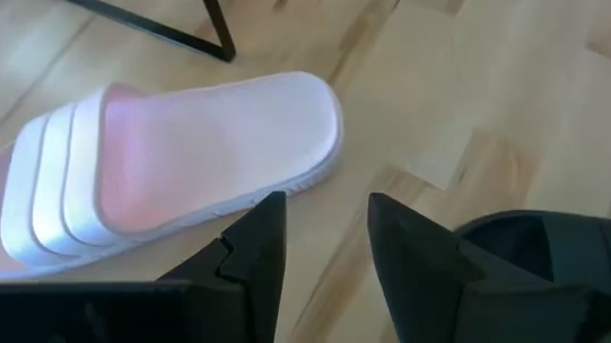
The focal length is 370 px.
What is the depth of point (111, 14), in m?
0.31
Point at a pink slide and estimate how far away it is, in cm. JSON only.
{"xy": [41, 208], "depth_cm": 20.2}
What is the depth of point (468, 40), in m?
0.27
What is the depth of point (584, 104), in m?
0.24
